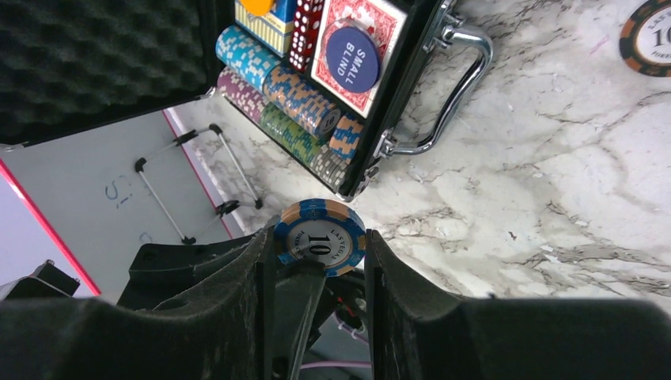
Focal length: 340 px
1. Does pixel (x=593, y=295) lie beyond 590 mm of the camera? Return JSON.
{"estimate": false}
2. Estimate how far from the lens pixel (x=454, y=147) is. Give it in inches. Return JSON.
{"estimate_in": 10.8}
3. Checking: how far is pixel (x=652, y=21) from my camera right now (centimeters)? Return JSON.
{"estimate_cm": 16.2}
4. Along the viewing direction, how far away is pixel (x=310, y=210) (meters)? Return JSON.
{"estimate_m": 0.135}
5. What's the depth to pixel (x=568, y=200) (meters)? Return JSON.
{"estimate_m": 0.238}
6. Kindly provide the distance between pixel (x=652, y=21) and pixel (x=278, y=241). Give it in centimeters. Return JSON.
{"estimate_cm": 20.2}
